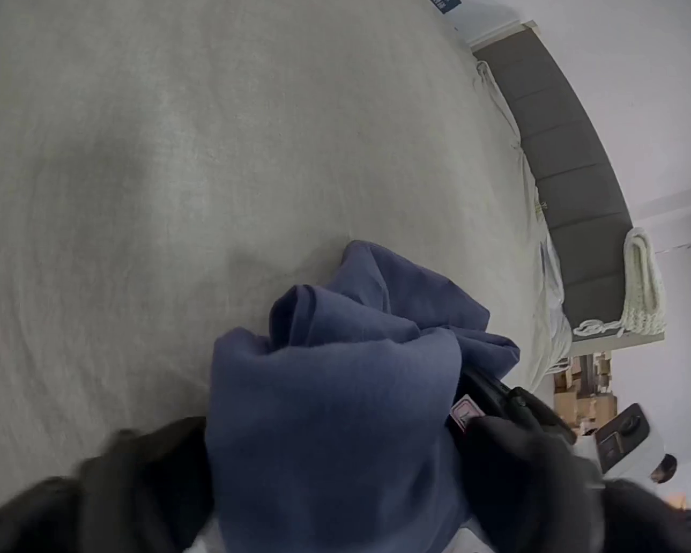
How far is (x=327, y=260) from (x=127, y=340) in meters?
0.098

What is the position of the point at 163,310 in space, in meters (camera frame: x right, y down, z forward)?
(-0.061, 0.011, 0.089)

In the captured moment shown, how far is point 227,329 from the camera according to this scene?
0.105 m

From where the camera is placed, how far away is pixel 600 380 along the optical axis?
11.301 ft

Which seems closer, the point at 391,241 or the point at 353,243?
the point at 353,243

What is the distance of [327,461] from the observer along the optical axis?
0.246ft

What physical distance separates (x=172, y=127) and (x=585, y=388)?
541.3 centimetres

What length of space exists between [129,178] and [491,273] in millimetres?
384

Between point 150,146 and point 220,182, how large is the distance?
0.033 metres

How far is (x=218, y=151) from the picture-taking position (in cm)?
11.4

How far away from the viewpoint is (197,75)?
10.9 centimetres

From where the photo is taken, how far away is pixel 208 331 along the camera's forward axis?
0.328ft

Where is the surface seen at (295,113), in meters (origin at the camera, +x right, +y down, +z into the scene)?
(-0.028, -0.091, 0.152)

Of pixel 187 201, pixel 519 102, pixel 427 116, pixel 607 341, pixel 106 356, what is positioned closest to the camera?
pixel 106 356

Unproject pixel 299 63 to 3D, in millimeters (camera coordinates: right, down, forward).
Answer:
(-29, -137, 163)

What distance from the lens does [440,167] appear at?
0.979 feet

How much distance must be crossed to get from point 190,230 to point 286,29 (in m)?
0.163

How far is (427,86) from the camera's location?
0.342 meters

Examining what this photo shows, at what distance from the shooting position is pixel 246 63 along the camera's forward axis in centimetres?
13.1

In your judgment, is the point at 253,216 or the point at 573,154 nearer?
the point at 253,216

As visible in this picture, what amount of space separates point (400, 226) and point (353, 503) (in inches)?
6.93

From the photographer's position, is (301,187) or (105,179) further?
(301,187)

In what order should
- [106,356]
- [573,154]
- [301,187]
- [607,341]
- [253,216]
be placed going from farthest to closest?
[573,154] → [607,341] → [301,187] → [253,216] → [106,356]
